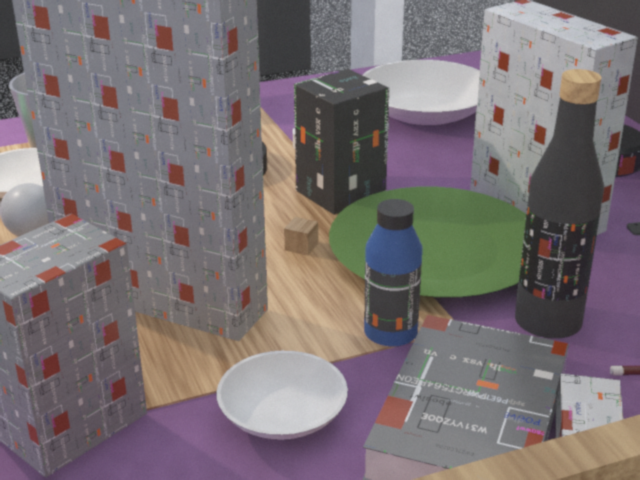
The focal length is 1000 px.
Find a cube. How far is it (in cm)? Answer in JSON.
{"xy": [301, 236], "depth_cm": 98.3}
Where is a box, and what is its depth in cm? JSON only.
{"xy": [66, 343], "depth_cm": 69.8}
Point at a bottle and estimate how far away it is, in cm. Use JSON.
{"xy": [562, 216], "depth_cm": 81.4}
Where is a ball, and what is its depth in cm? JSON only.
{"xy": [24, 209], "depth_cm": 98.6}
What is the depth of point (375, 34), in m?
2.254
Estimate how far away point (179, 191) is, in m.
0.817
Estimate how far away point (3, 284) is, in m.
0.662
